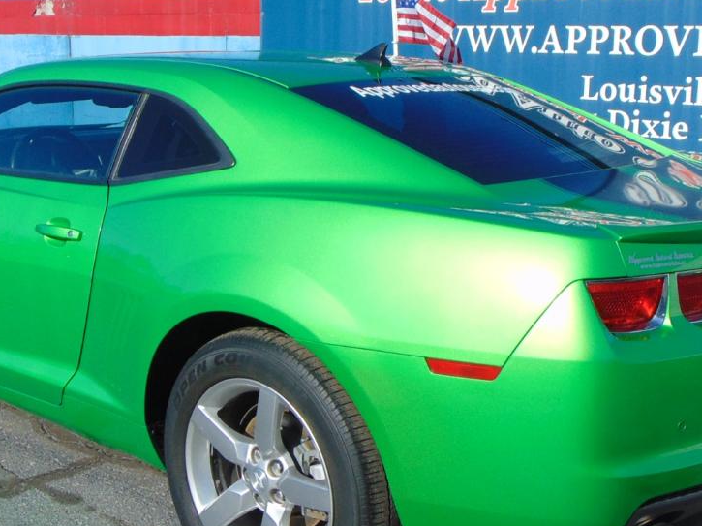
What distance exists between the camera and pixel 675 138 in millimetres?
7625

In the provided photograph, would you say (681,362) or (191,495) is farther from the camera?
(191,495)

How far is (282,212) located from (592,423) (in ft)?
3.24

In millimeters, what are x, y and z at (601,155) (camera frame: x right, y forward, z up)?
(797, 3510, 343)

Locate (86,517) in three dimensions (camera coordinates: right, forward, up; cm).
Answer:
(-86, 355, -83)

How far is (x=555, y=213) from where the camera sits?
8.82 ft

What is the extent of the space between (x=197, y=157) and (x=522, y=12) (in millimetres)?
5448

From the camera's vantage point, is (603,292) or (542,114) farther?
(542,114)

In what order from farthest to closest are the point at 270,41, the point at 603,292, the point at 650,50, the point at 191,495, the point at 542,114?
the point at 270,41 → the point at 650,50 → the point at 542,114 → the point at 191,495 → the point at 603,292

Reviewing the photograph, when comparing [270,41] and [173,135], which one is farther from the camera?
[270,41]

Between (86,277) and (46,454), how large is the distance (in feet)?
3.38

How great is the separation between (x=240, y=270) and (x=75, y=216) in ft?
2.68

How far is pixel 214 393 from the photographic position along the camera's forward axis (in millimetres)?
3016

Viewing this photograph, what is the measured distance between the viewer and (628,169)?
338 centimetres

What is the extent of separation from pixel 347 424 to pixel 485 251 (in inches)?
21.6

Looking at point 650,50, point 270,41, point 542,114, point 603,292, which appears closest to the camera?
point 603,292

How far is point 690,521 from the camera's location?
2694 millimetres

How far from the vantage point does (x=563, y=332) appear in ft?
7.95

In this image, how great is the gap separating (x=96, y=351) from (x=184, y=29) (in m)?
7.59

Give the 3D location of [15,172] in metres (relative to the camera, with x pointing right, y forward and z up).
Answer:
(-1.18, 3.80, 0.32)

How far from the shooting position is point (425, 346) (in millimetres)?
2558

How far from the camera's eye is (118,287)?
128 inches

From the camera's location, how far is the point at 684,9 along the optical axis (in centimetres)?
745
